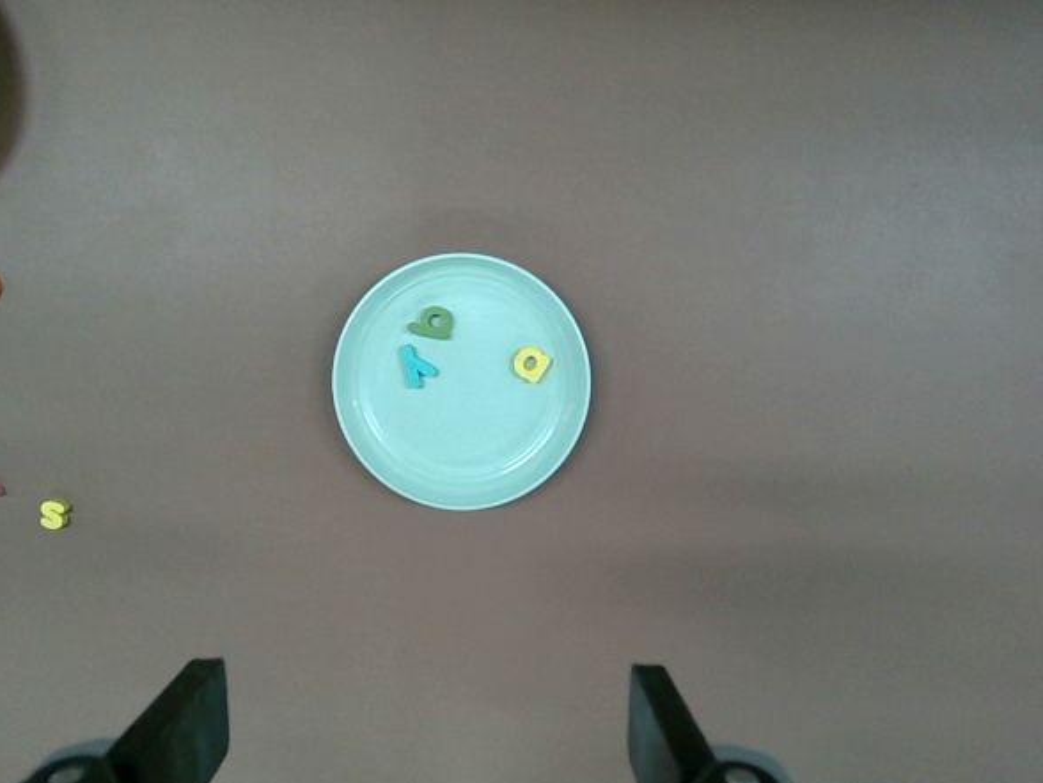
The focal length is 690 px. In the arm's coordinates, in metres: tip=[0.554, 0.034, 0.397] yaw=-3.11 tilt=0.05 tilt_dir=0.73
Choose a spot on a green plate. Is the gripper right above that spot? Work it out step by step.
Green plate: at (460, 444)
Going straight down, the gripper lands at: (480, 430)
Error right in the picture: about -0.016 m
Error up in the picture: about -0.011 m
Picture right, in the arm's axes = (cos(yaw), sin(yaw)) = (cos(-3.11), sin(-3.11)) = (-1.000, -0.032)
Picture up, in the arm's axes = (-sin(yaw), cos(yaw)) = (0.032, -1.000)
Move = error right * picture right + error up * picture up = -0.016 * (-1.000, -0.032) + (-0.011) * (0.032, -1.000) = (0.016, 0.012) m
Target = tip + move = (0.554, 0.034) + (0.016, 0.012) = (0.570, 0.046) m
Length of the move = sqrt(0.016^2 + 0.012^2) = 0.02000 m
Lined up (within 0.02 m)? 0.02000 >= 0.02, so no
